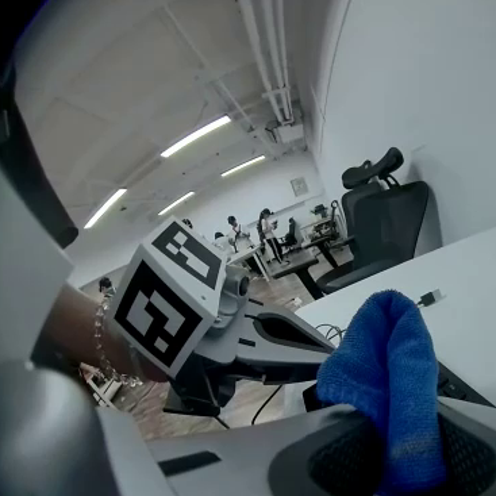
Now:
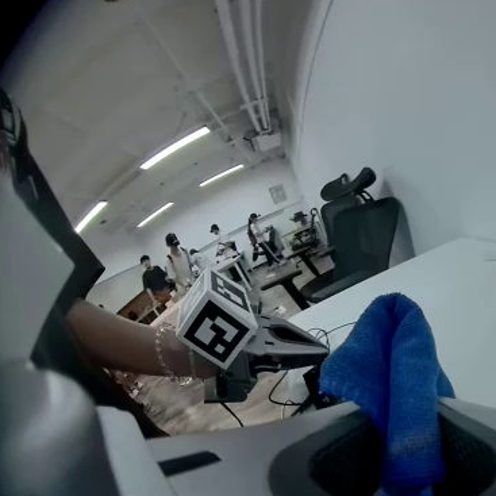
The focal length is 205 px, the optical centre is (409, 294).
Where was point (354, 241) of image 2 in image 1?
[376, 229]
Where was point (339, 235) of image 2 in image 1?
[360, 224]
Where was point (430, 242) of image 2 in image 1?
[463, 230]
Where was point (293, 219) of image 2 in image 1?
[314, 212]
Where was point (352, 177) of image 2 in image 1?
[375, 161]
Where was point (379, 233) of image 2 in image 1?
[403, 221]
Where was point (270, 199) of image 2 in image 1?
[292, 191]
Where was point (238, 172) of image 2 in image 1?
[260, 163]
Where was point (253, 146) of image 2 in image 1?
[275, 137]
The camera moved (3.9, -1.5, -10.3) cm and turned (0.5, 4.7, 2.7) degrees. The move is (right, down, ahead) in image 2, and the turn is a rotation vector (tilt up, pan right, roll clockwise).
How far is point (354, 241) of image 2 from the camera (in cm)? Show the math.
Match in image 1: (376, 229)
Lens distortion: small
Corrected for the turn = (376, 229) rotated by (-0.5, -4.7, -2.7) degrees = (356, 232)
Disparity in y = 232 − 241 = -9 px, too small to triangulate
Depth by eye ≈ 115.0 cm
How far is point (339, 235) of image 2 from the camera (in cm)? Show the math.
Match in image 1: (360, 224)
Lens distortion: small
Corrected for the turn = (360, 224) rotated by (-0.5, -4.7, -2.7) degrees = (339, 227)
Disparity in y = 227 − 235 = -8 px, too small to triangulate
Depth by eye ≈ 120.1 cm
